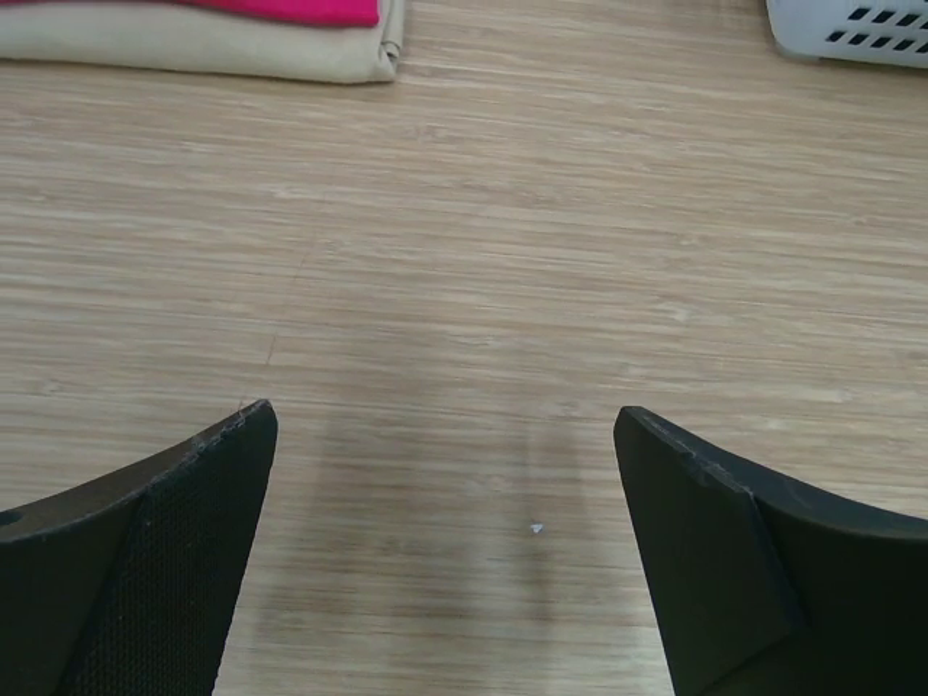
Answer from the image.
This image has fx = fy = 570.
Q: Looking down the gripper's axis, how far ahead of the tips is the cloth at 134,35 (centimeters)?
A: 15.7 centimeters.
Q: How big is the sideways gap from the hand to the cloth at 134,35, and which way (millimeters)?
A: 126 millimeters left.
